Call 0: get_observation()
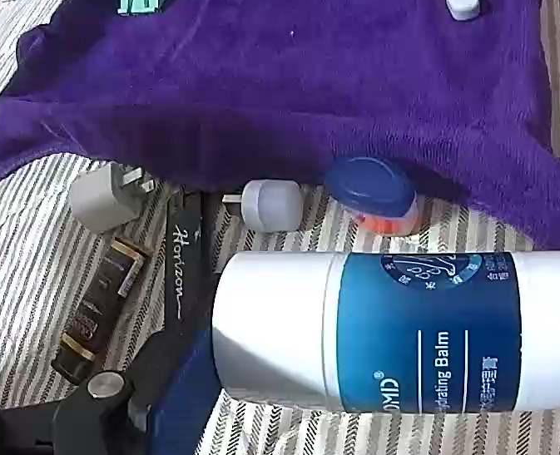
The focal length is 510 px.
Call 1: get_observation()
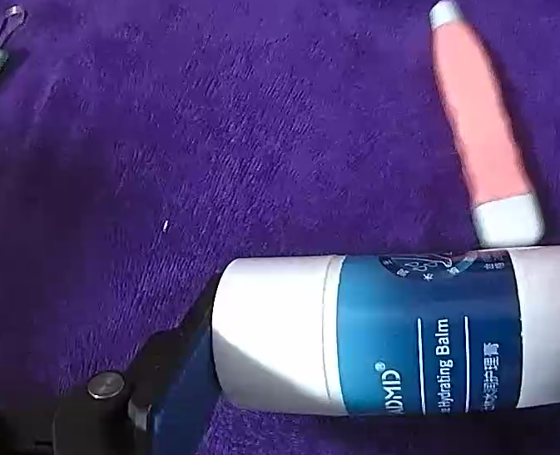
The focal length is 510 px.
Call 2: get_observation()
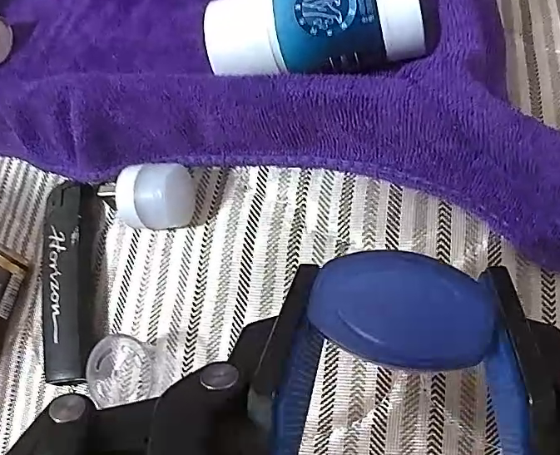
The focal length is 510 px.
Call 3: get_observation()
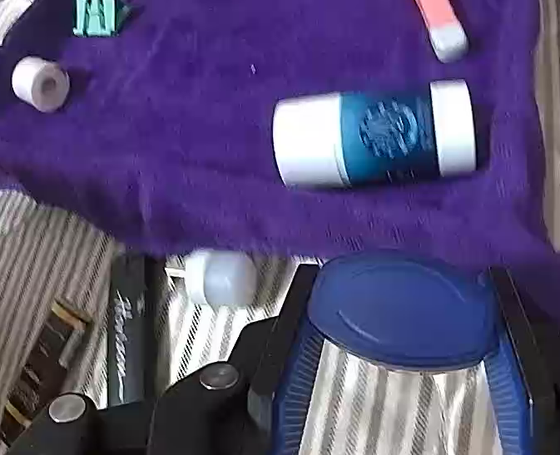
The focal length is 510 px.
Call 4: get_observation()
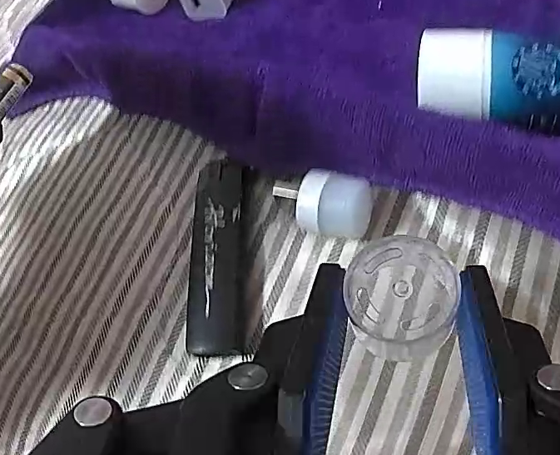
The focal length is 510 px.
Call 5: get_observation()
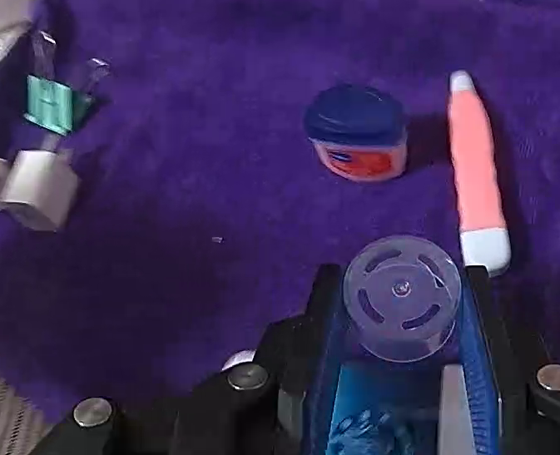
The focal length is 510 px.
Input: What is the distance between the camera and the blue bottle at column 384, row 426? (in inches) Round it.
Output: 5 inches
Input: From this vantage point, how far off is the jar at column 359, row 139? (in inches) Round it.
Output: 7 inches
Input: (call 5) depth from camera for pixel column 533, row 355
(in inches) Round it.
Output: 3 inches
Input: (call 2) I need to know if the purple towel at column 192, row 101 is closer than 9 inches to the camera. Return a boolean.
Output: true
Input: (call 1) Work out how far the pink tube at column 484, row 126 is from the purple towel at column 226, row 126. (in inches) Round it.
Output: 3 inches
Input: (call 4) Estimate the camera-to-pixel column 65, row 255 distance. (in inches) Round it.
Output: 9 inches
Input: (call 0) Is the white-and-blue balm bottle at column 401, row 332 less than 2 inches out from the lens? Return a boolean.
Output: false
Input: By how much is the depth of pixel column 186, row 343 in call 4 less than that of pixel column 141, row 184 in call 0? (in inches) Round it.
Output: 4 inches
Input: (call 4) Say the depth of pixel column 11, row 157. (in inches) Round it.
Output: 11 inches
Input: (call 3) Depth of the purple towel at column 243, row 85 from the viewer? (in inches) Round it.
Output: 10 inches
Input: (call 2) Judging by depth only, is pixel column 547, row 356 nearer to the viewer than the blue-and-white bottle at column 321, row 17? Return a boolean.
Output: true
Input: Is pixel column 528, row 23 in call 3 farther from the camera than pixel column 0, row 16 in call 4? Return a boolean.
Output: false
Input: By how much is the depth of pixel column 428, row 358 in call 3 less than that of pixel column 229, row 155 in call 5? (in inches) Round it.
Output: 5 inches
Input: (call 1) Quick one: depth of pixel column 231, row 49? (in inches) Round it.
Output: 7 inches
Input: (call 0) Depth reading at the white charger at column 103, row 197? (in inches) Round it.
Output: 10 inches
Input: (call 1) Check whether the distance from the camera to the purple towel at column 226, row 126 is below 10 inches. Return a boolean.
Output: true
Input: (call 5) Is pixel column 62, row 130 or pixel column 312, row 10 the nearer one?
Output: pixel column 312, row 10
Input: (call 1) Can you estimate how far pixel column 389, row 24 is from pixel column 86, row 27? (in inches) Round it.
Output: 5 inches
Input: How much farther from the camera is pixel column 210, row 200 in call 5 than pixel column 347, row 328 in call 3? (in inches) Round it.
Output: 4 inches
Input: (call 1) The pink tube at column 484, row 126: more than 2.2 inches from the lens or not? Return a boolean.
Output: true
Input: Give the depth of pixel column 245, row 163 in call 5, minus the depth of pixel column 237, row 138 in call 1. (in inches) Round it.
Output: 2 inches
